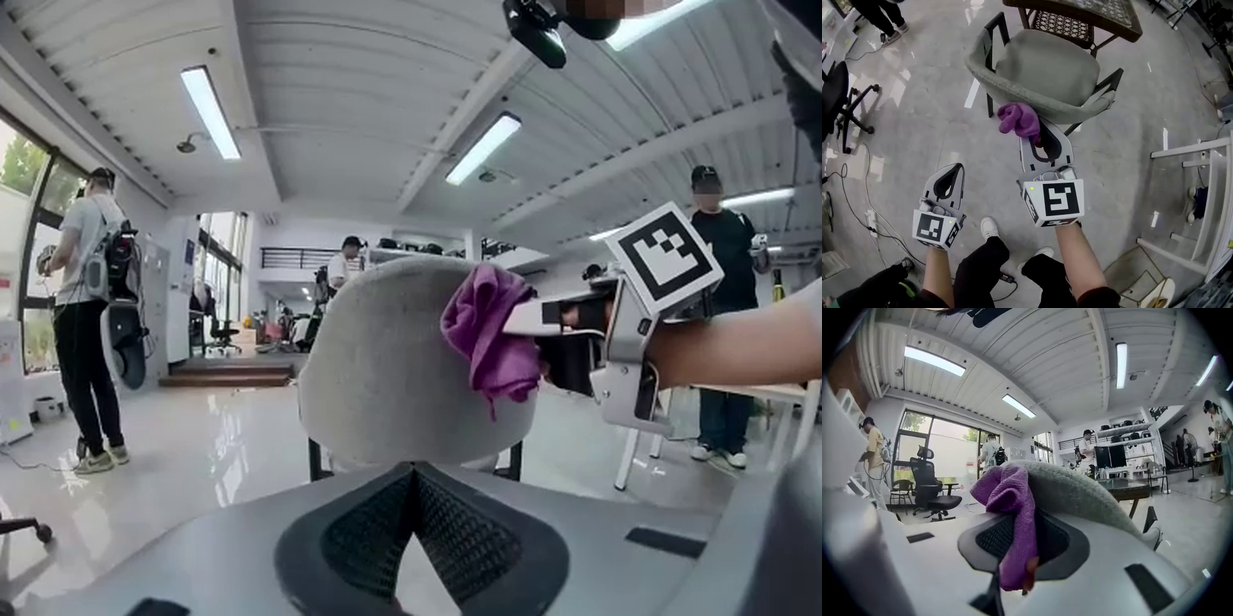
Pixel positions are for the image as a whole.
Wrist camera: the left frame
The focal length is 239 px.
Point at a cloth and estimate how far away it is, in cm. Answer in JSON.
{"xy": [490, 333], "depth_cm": 22.5}
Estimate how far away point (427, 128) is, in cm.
215.4
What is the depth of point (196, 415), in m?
1.71
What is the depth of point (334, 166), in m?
2.80
